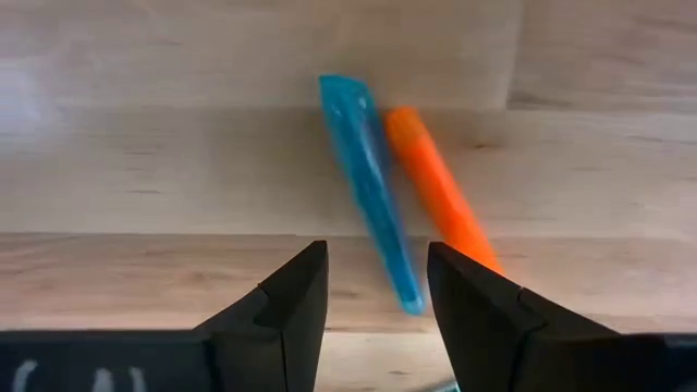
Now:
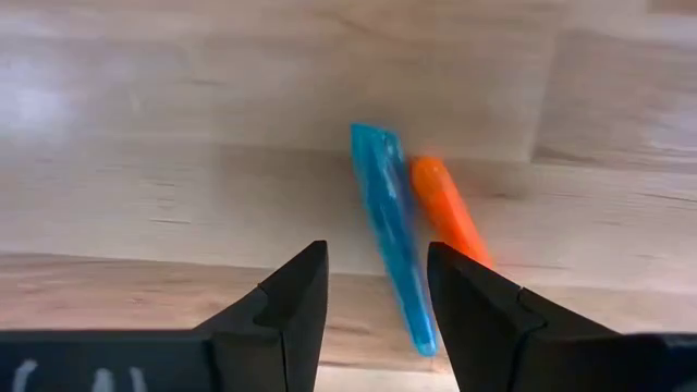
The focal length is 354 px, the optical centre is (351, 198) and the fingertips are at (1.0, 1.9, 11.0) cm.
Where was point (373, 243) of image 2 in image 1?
[352, 201]
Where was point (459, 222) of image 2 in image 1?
[439, 179]
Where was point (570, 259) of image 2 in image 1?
[554, 209]
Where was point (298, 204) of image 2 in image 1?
[274, 164]
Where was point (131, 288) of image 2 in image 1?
[114, 262]
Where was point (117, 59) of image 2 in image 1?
[74, 20]
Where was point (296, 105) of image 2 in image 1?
[263, 59]
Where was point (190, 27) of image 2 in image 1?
out of view
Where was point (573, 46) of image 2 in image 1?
out of view
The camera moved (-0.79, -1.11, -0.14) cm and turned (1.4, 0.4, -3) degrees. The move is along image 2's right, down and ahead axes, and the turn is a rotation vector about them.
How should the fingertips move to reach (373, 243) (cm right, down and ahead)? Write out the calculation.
Same point in image 1: (352, 201)
Lens distortion: small
With the camera's turn undone = (352, 201) rotated by (-1.4, -0.4, 3) degrees = (349, 210)
Disparity in y = 210 - 243 = -33 px
Pixels from centre = 210 - 198 = 12 px
Depth = (focal length * move down - pixels from centre * move ahead) / disparity = (354 * (-1.11) - 12 * (-0.14)) / (-33) = (-392.94 - (-1.68)) / (-33) = -391.26 / (-33) = 11.9 cm
Right of the camera = (x - centre x) * depth / focal length = (373 - 351) * 11.9 / 354 = 0.7 cm
Down from the camera = (y - centre y) * depth / focal length = (243 - 198) * 11.9 / 354 = 1.5 cm
Offset = (right, down, depth) - fingertips = (0.7, 1.5, 11.9) - (1.0, 1.9, 11.0) = (-0.3, -0.4, 0.9) cm
Would the fingertips close on that exact spot? maybe
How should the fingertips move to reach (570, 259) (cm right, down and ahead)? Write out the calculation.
Same point in image 1: (554, 209)
Lens distortion: small
With the camera's turn undone = (554, 209) rotated by (-1.4, -0.4, 3) degrees = (550, 228)
Disparity in y = 228 - 259 = -31 px
Pixels from centre = 228 - 198 = 30 px
Depth = (focal length * move down - pixels from centre * move ahead) / disparity = (354 * (-1.11) - 30 * (-0.14)) / (-31) = (-392.94 - (-4.2)) / (-31) = -388.74 / (-31) = 12.5 cm
Right of the camera = (x - centre x) * depth / focal length = (570 - 351) * 12.5 / 354 = 7.7 cm
Down from the camera = (y - centre y) * depth / focal length = (259 - 198) * 12.5 / 354 = 2.2 cm
Offset = (right, down, depth) - fingertips = (7.7, 2.2, 12.5) - (1.0, 1.9, 11.0) = (6.7, 0.3, 1.5) cm
Would the fingertips close on that exact spot? no
